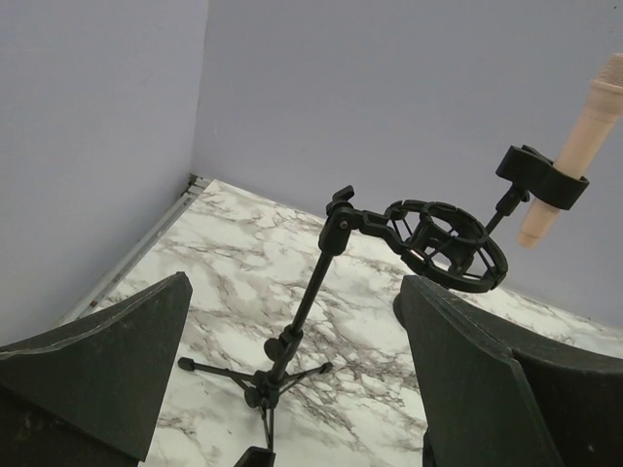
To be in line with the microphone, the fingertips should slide 0.32 metres right.
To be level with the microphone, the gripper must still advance 0.28 metres.
